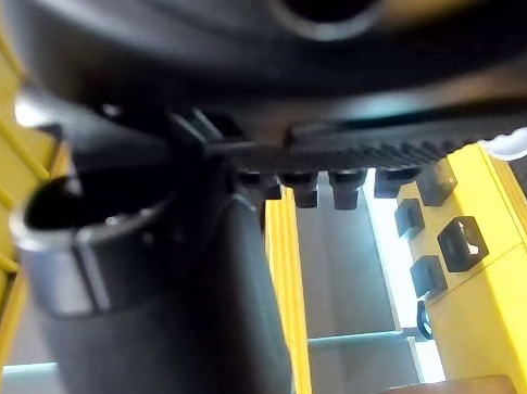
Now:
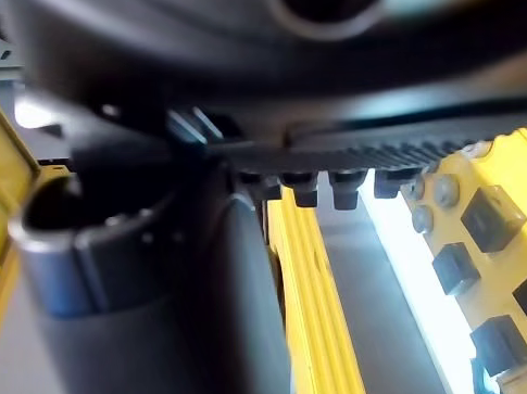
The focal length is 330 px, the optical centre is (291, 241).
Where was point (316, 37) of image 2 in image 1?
on the gripper
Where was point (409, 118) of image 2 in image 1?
on the gripper
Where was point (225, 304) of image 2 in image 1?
on the gripper
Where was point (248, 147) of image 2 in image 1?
on the gripper
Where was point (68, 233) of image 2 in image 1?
on the gripper
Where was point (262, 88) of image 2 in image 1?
on the gripper
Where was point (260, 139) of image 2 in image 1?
on the gripper
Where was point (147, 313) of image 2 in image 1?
on the gripper
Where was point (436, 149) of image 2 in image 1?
on the gripper
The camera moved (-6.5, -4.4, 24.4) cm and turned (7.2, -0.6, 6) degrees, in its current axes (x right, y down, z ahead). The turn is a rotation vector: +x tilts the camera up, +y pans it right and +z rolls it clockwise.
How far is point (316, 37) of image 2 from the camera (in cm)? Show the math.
In image 1: it moves with the camera, so can't triangulate
Depth by eye ≈ 4.7 cm
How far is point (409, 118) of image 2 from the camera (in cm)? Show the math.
In image 1: it moves with the camera, so can't triangulate
Depth by eye ≈ 5.6 cm
